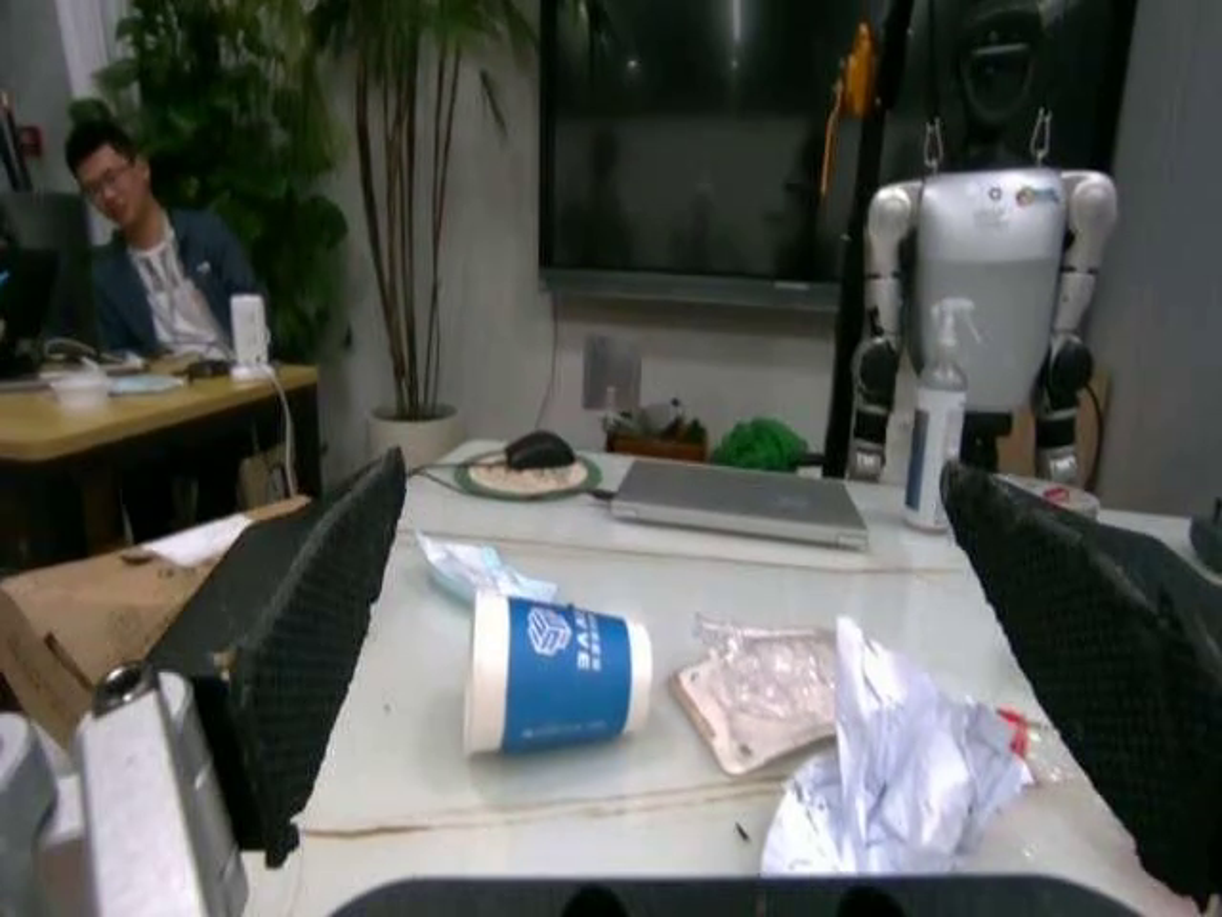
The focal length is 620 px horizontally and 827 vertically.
Q1. Please, the length of the cup? In inches, please.
A1. Around 4.8 inches, longest side.

